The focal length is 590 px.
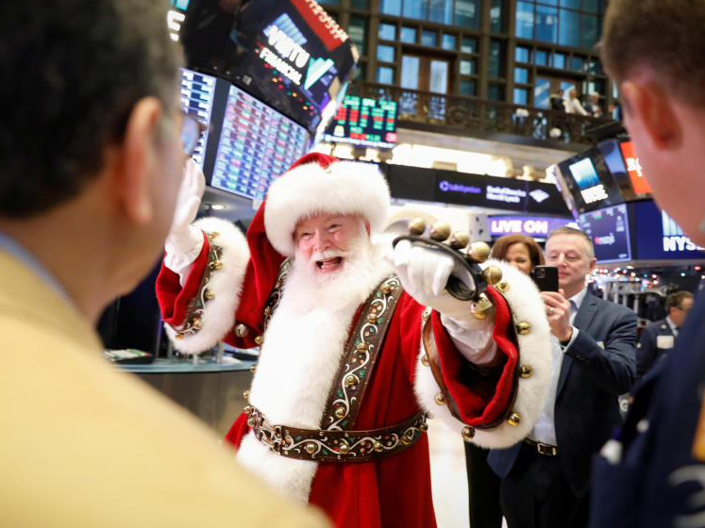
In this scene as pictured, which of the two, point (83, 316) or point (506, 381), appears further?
point (506, 381)

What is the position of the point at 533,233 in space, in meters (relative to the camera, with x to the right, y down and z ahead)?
(3.46, -0.59, 11.57)

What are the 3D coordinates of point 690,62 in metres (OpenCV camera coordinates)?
(0.36, -0.22, 0.66)

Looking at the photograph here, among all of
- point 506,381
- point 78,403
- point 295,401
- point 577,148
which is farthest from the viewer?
point 577,148

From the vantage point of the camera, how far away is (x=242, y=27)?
4.03m

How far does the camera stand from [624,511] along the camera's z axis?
0.59 m

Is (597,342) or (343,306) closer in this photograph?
(343,306)

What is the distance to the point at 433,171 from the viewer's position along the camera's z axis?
37.8 ft

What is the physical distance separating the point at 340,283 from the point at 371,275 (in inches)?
4.3

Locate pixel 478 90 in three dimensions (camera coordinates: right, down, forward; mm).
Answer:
(3357, -4677, 16114)

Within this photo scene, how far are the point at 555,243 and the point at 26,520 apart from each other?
8.99 ft

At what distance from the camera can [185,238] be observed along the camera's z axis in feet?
6.79

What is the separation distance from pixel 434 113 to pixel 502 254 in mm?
12120

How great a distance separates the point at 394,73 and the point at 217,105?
12336 mm

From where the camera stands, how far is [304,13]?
15.1ft

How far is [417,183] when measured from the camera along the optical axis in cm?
1139

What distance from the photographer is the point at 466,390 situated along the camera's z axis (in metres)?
1.56

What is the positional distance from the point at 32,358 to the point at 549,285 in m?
2.03

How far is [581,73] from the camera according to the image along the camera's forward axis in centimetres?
1695

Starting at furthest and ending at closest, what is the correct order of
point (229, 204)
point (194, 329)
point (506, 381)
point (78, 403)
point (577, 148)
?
point (577, 148) → point (229, 204) → point (194, 329) → point (506, 381) → point (78, 403)

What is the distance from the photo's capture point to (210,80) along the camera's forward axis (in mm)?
4137

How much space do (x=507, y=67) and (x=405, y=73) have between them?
2825 mm
